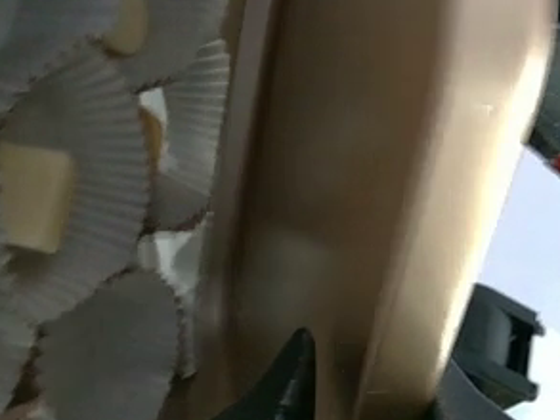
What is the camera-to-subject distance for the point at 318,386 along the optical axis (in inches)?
5.34

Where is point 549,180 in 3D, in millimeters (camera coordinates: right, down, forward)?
(271, -30, 731)

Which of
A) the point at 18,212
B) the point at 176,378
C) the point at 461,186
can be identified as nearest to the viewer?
the point at 461,186

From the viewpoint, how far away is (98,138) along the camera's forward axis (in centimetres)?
23.1

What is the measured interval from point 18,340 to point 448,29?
15.4cm

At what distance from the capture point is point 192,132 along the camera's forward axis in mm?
298

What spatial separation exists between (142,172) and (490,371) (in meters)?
0.279

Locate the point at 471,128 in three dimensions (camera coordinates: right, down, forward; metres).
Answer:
(0.023, -0.010, 0.090)

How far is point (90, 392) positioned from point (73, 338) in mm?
29

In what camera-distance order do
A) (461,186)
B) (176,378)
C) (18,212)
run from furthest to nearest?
(176,378) > (18,212) > (461,186)

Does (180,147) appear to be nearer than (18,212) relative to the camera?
No

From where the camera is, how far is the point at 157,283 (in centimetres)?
25.4

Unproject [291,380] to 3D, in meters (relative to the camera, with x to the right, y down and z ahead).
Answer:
(0.002, 0.026, 0.113)

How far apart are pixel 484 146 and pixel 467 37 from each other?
1.3cm

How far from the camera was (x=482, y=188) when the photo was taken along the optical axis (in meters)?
0.093

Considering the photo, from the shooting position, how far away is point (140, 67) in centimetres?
24.4

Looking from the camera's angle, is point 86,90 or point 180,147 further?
point 180,147

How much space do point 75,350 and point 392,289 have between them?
0.148 meters

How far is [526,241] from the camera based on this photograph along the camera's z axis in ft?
2.523

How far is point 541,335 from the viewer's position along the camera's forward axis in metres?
0.469

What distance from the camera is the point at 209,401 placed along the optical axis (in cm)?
27.6
